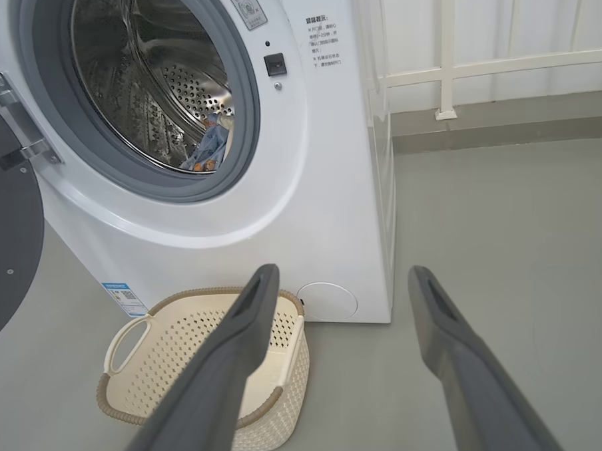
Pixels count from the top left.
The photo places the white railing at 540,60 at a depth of 34.6 inches.
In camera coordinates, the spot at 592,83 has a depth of 37.8 inches.
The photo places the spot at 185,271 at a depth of 23.1 inches.
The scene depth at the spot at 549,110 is 37.6 inches.
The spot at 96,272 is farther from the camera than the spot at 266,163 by 8.7 inches.
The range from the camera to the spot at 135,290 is 26.1 inches.
